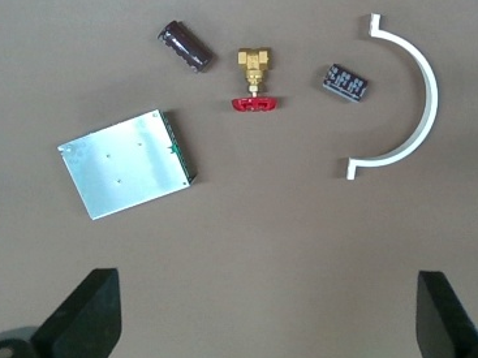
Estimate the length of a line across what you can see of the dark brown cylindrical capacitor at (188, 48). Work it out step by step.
Real span ≈ 6.5 cm
Edge pixels: (166, 26), (206, 66)
Apparent span = √((206 - 166)² + (66 - 26)²) = 57 px
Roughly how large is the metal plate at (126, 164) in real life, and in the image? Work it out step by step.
Real span ≈ 13.2 cm
Edge pixels: (75, 183), (178, 146)
Apparent span = √((178 - 75)² + (183 - 146)²) = 109 px
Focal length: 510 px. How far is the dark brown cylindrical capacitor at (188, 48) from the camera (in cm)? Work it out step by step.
Depth = focal length × real span / apparent span = 510 × 6.5 / 57 = 58.2 cm
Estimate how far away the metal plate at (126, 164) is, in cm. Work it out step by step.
Depth = focal length × real span / apparent span = 510 × 13.2 / 109 = 61.8 cm
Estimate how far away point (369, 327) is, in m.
0.67
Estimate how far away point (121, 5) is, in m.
0.60
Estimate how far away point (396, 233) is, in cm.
64.4
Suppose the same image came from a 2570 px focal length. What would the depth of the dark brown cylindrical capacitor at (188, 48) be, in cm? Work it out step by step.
Depth = focal length × real span / apparent span = 2570 × 6.5 / 57 = 293.1 cm
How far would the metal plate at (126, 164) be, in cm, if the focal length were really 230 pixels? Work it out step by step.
Depth = focal length × real span / apparent span = 230 × 13.2 / 109 = 27.9 cm
